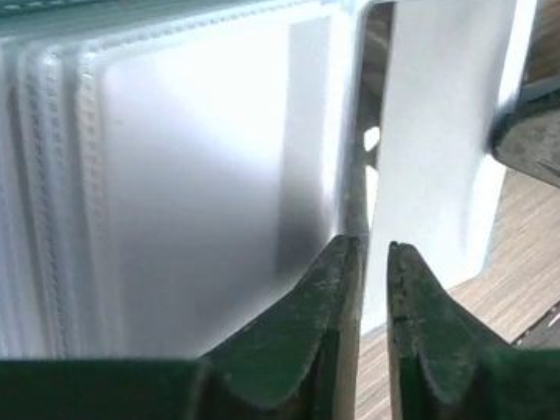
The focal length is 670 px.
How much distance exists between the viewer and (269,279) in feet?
0.463

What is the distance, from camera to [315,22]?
122 mm

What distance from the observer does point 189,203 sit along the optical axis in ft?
0.384

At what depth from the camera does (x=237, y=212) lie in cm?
12.6

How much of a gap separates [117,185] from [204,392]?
0.070 metres

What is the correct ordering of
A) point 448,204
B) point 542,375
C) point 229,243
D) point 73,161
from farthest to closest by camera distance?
1. point 448,204
2. point 229,243
3. point 73,161
4. point 542,375

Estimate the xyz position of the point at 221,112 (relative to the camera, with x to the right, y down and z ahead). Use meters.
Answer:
(-0.009, -0.016, 0.114)

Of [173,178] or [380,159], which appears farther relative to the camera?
[380,159]

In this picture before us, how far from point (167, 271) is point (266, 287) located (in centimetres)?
2.8

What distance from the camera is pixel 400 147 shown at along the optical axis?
0.162 metres

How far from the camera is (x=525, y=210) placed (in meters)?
0.232

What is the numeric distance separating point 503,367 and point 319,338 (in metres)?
0.056

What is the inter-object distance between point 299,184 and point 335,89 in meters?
0.020

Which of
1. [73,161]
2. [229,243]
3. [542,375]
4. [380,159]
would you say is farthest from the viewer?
[380,159]

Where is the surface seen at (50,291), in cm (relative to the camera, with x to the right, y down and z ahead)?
(-3.5, 1.2, 11.1)

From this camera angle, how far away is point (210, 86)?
109mm

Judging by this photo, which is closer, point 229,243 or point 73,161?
point 73,161

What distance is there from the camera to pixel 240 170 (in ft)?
0.402

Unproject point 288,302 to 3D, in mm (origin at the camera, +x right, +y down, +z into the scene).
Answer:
(2, 14, 105)

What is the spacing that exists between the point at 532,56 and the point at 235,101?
0.115 meters

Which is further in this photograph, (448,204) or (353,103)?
(448,204)

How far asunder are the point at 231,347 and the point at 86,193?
32 millimetres

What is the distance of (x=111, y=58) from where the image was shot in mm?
95
